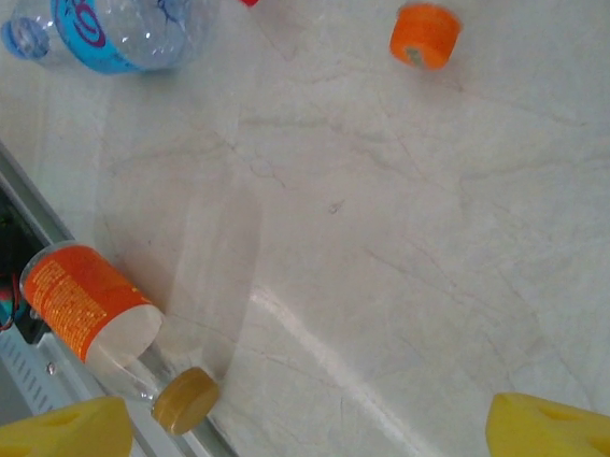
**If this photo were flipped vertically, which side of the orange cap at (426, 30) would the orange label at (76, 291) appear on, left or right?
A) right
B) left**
B

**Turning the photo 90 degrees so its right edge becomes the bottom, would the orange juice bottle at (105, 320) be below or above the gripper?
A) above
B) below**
A

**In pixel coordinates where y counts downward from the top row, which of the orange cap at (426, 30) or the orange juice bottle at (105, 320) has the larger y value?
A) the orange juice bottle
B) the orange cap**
A

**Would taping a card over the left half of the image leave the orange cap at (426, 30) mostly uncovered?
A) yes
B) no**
A

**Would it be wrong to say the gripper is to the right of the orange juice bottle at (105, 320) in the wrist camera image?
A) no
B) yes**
A

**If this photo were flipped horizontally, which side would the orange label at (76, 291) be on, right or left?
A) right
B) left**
A

